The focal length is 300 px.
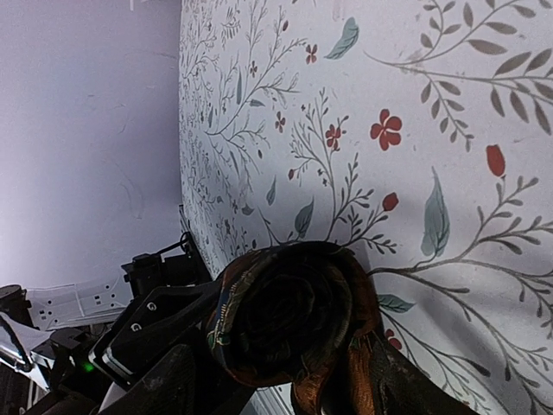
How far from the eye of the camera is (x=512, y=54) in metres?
0.058

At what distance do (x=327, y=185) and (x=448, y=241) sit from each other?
0.246 feet

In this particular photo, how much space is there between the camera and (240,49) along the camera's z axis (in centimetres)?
23.5

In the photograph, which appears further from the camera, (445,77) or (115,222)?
(115,222)

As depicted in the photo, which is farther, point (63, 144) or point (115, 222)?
point (115, 222)

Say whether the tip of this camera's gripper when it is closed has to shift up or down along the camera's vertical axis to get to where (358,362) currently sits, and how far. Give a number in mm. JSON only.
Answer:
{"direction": "down", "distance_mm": 25}

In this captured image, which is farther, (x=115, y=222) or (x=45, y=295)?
(x=115, y=222)

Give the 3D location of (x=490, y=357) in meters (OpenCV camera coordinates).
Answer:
(0.074, 0.053, 0.074)

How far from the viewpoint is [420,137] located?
3.79 inches

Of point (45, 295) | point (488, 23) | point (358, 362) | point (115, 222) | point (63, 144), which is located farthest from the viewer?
point (115, 222)

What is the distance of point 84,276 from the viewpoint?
0.670 metres

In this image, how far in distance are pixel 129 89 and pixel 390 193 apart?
647 mm

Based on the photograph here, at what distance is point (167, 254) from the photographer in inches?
21.80

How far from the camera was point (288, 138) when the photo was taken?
0.602ft

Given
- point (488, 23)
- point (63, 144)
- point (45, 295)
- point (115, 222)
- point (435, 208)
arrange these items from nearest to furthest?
point (488, 23)
point (435, 208)
point (45, 295)
point (63, 144)
point (115, 222)

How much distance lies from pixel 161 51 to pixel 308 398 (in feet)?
2.247

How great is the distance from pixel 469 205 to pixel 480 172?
0.038 ft

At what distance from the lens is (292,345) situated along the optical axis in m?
0.128

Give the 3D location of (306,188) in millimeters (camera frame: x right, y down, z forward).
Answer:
(17, -10, 173)

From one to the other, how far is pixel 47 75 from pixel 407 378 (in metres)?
0.752

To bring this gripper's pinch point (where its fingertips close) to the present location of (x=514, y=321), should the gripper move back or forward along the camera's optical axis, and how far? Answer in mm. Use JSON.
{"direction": "back", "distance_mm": 26}

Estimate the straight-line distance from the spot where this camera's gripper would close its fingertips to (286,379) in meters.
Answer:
0.037

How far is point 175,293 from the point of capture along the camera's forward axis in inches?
6.65

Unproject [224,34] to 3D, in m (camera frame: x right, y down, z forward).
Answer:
(-0.056, -0.179, 0.270)

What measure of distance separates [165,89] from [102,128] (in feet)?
0.562

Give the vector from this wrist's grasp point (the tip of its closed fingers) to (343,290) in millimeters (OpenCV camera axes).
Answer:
(29, -13, 37)

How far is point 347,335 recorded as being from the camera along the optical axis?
0.131m
